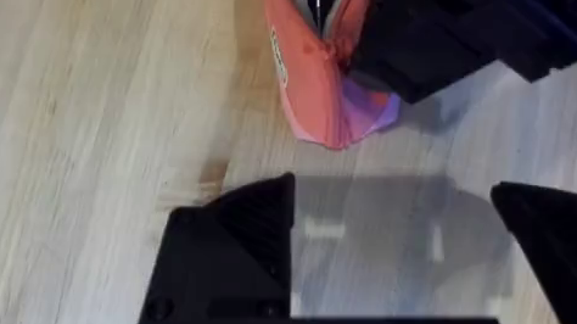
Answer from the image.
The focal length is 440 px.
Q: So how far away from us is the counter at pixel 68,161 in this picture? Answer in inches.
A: 13.5 in
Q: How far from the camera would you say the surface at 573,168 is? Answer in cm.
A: 31.0 cm
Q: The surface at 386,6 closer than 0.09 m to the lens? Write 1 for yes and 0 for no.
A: 0
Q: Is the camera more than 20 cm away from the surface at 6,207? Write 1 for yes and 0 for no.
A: 1
